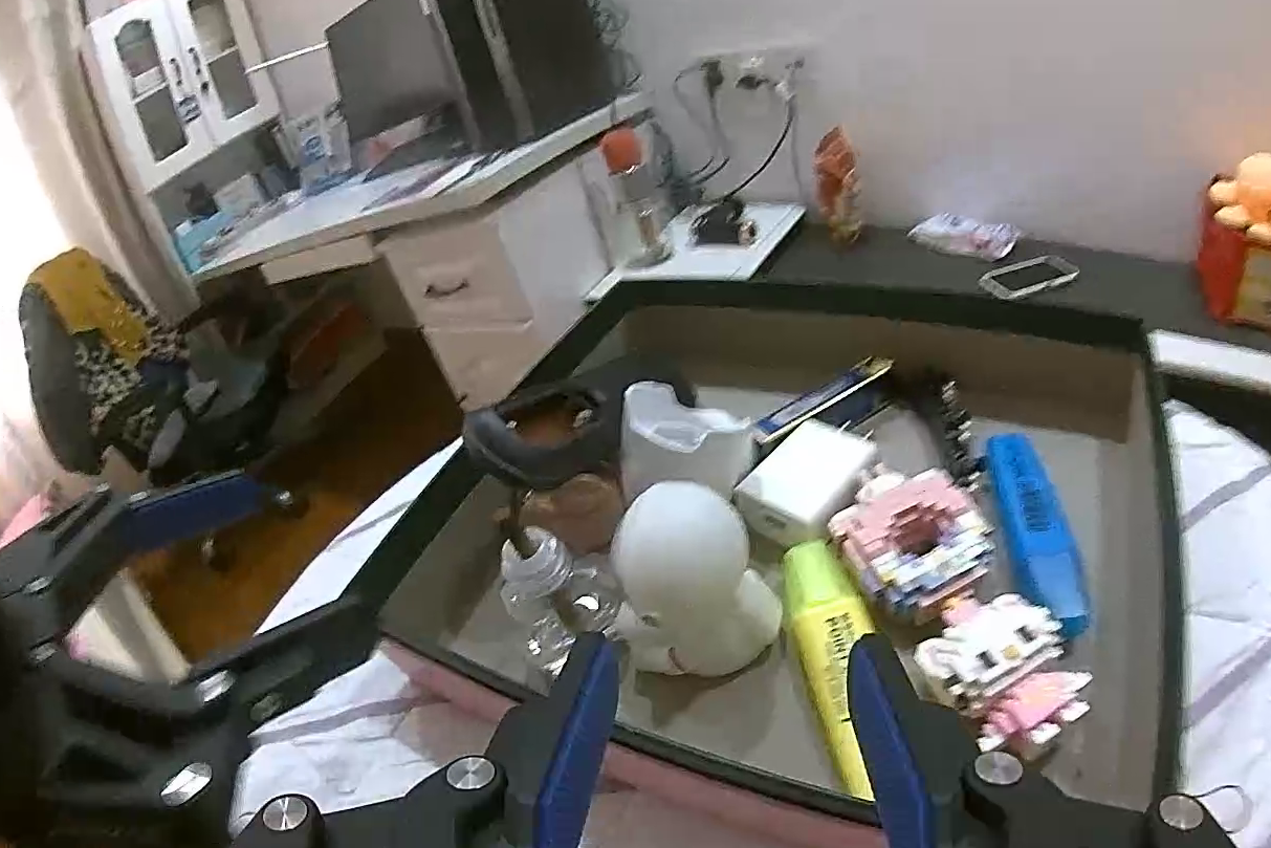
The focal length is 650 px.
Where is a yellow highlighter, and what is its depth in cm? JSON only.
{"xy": [826, 642], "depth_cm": 21.0}
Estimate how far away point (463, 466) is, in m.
0.266
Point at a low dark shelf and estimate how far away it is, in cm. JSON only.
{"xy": [1107, 273], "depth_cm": 94.5}
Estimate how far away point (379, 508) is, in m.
0.339
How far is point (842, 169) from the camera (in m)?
1.062
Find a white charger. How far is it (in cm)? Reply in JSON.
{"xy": [804, 474], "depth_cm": 25.7}
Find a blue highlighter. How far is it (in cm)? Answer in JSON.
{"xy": [1035, 526], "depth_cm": 22.4}
